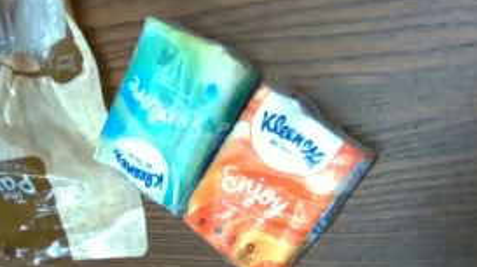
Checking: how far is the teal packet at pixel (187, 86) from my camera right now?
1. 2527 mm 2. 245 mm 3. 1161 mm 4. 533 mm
2. 245 mm
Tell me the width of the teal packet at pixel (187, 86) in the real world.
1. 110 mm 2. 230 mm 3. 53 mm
3. 53 mm
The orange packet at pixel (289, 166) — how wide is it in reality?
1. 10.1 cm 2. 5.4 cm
2. 5.4 cm
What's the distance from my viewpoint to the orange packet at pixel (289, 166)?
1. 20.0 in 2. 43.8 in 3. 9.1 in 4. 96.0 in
3. 9.1 in
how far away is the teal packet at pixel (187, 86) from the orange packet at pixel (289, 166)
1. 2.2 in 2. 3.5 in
1. 2.2 in
